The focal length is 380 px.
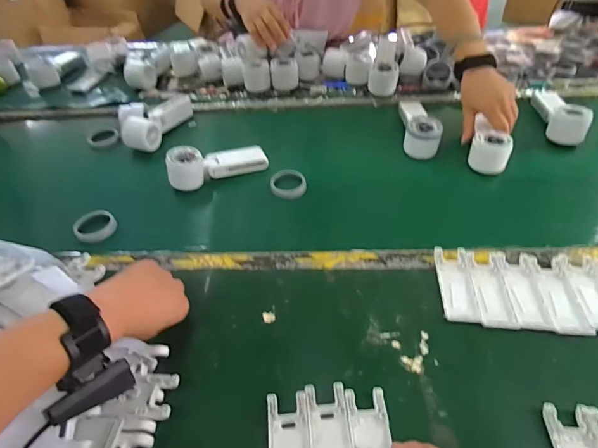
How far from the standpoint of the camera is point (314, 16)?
0.962 meters

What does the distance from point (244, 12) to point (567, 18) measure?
1119 mm

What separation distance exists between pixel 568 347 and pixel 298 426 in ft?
1.018

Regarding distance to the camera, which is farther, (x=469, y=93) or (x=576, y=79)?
(x=576, y=79)

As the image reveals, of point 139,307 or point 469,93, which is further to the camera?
point 469,93

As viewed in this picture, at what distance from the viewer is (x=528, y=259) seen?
0.501 metres

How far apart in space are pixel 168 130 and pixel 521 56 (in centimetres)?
85.5

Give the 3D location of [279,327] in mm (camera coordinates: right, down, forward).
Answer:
(-23, 125, 460)

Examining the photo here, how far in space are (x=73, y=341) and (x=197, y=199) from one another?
406mm

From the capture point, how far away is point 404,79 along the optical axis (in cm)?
83.5

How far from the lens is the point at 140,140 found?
0.711 metres

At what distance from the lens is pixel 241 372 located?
418 millimetres

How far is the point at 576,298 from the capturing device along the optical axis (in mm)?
464

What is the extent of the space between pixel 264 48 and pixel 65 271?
641 millimetres

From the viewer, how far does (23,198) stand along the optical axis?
1026mm

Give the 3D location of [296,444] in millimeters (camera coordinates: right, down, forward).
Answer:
(-2, 212, 368)

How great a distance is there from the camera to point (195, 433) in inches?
14.89

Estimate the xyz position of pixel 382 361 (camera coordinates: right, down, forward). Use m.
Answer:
(0.093, 0.153, 0.426)

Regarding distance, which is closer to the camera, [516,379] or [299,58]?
[516,379]

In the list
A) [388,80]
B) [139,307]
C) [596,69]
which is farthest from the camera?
[596,69]

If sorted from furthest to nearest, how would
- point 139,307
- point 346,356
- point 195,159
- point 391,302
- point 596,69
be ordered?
point 596,69
point 195,159
point 391,302
point 346,356
point 139,307

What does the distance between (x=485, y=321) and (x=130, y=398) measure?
394 millimetres

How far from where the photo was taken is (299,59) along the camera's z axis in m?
0.885
